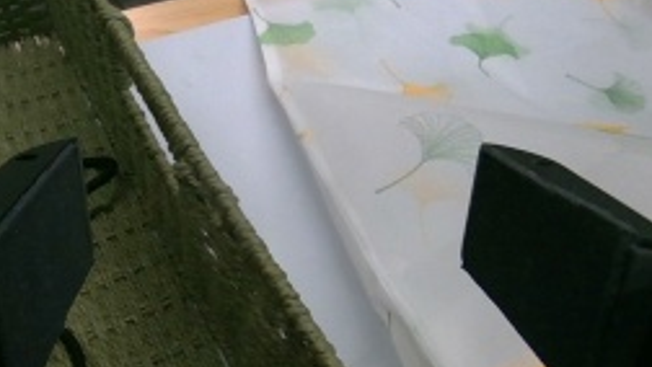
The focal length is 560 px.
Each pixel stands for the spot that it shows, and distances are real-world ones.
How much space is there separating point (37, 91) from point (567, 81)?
398mm

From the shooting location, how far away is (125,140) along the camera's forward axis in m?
0.300

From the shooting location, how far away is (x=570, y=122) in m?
0.446

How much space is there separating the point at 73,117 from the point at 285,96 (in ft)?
0.464

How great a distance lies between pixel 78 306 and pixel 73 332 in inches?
0.55

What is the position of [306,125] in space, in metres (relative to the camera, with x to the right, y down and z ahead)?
(-0.014, -0.038, 0.373)

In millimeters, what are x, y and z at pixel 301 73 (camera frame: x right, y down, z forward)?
(-19, -79, 408)

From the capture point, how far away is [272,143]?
0.371 metres

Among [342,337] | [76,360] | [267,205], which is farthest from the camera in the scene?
[267,205]

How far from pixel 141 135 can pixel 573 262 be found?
221 mm

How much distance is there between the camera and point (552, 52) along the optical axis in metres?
0.492

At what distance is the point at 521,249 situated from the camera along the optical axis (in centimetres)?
10.1

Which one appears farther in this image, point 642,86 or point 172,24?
point 642,86

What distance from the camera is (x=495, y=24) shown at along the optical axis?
499 mm

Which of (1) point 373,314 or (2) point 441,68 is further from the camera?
(2) point 441,68

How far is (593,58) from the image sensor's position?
0.501m

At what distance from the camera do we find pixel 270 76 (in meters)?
0.396

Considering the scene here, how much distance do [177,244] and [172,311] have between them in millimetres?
36

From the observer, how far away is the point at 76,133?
0.333 metres

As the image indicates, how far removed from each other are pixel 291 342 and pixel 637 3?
1.729 ft

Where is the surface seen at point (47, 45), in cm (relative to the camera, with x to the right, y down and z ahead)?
(-19.6, -9.8, 37.3)

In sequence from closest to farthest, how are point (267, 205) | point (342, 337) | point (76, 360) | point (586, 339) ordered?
point (586, 339) → point (76, 360) → point (342, 337) → point (267, 205)

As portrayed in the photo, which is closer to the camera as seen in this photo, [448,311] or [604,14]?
[448,311]
